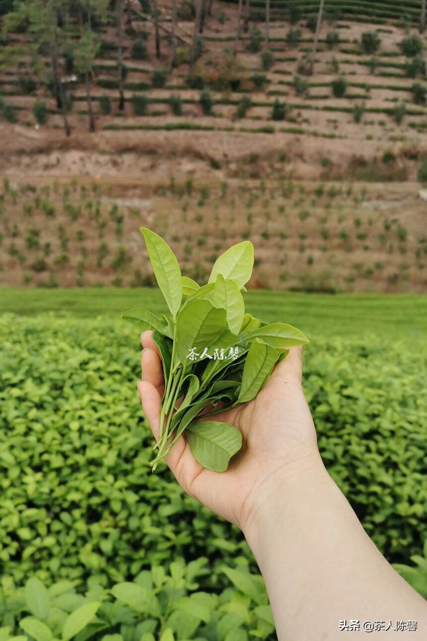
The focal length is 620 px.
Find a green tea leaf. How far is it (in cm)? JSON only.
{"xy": [165, 269], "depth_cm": 32.7}
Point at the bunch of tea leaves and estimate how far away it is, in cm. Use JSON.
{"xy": [209, 350], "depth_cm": 32.3}
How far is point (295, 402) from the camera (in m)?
0.32
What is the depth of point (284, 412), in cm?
31.2
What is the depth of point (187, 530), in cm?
45.1
